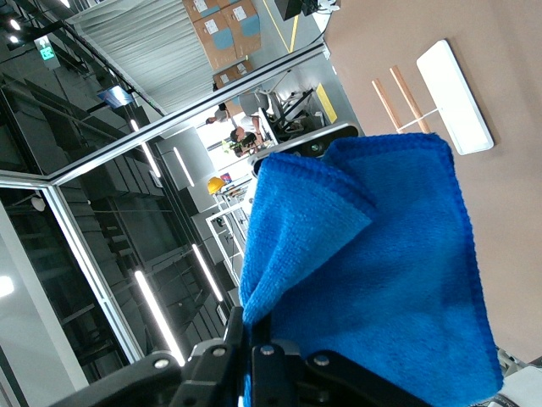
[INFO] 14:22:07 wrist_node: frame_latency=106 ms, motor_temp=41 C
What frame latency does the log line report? 106 ms
From where this photo was taken, how far away is the spot at (377, 138)? In this image, the depth of the spot at (377, 138) is roughly 0.177 meters.
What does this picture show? It shows a blue cloth held up by a black gripper in a workshop-like room, seen at a tilted angle.
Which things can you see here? A blue cloth, a black gripper, a white-topped table or stool with wooden legs, cardboard boxes, strip lights, glass panels and people.
please estimate depth for the spot at (259, 274) From the lens, the spot at (259, 274) is about 0.148 meters away.
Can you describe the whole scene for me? A black gripper at the bottom of the view holds a blue cloth in a large indoor workspace. The view is tilted, with a brown surface and a small white table or stool with wooden legs on the right. Behind are glass panels with metal frames, long ceiling lights, cardboard boxes and people near a work area.
Compared with the spot at (511, 139), is the towel near (381, 254) closer to the camera? Yep.
